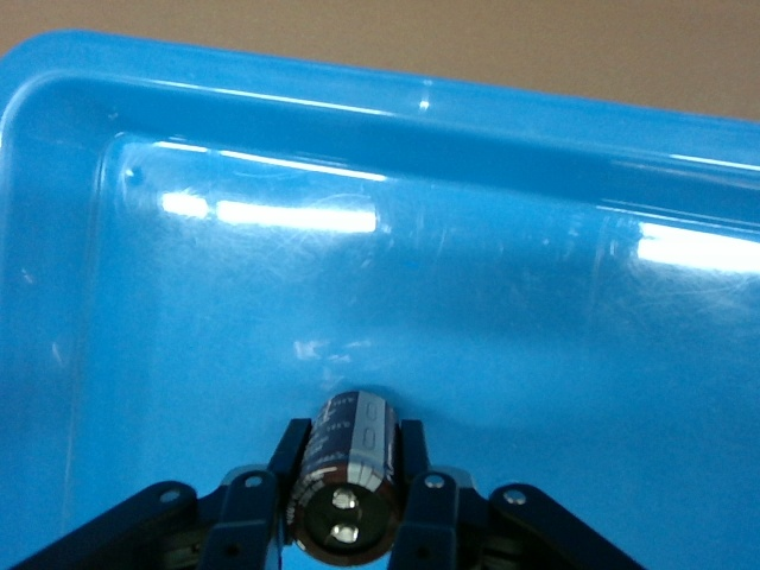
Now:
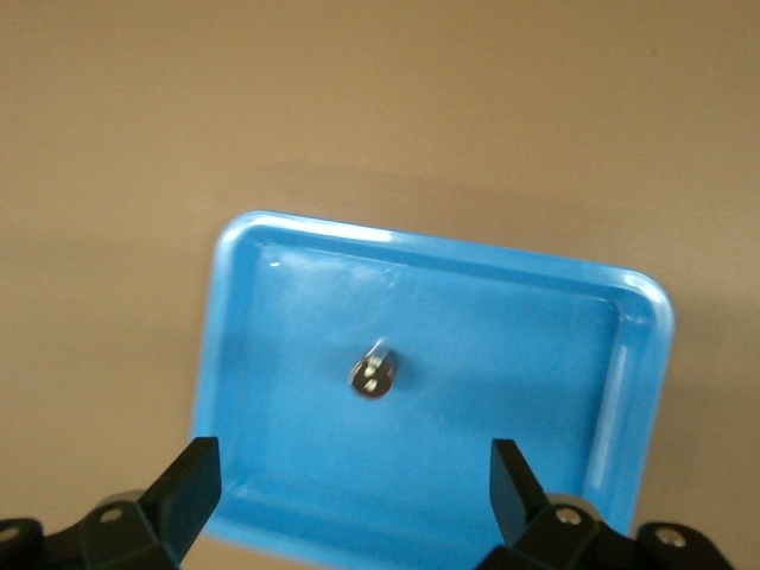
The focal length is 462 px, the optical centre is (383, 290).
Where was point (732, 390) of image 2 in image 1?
out of view
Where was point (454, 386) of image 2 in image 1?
[526, 443]
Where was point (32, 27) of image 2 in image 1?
out of view
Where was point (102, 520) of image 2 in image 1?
on the gripper
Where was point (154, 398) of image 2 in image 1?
out of view
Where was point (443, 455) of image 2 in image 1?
out of view
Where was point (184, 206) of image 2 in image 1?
out of view
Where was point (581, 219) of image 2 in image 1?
out of view
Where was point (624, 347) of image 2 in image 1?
out of view
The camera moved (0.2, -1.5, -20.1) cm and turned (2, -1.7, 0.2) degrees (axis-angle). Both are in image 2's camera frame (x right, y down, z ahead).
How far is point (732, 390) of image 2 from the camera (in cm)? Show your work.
In image 1: out of view, so can't triangulate
Estimated depth ≈ 33.9 cm
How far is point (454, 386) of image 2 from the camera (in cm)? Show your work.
In image 1: (526, 443)
Lens distortion: small
Corrected for the turn = (526, 443) rotated by (-2, 1.7, -0.2) degrees = (544, 462)
Parallax in x = 544 - 454 = 90 px
Pixels from centre = 544 - 383 = 161 px
Depth = (focal length * move right - pixels from centre * move ahead) / parallax = (462 * 0.2 - 161 * (-20.1)) / 90 = (92.4 - (-3236.1)) / 90 = 3328.5 / 90 = 37.0 cm
